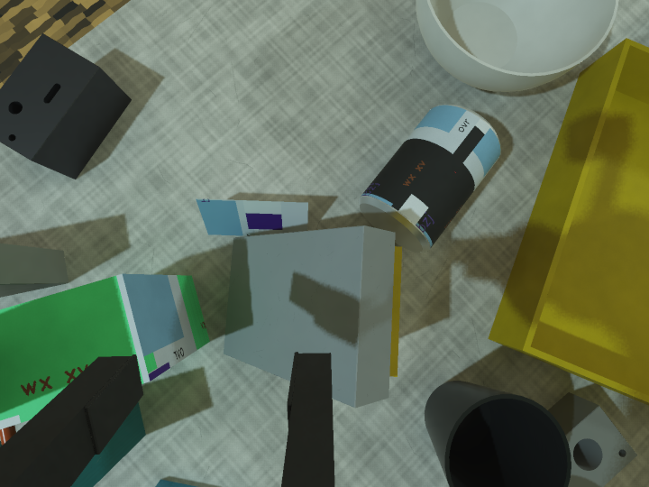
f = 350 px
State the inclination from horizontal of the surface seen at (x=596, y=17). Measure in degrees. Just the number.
82

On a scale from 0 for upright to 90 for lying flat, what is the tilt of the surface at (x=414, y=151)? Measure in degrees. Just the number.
46

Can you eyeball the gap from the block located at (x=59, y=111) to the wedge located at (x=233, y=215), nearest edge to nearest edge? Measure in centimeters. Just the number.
12.0

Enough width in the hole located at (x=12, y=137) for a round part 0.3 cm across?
Yep.

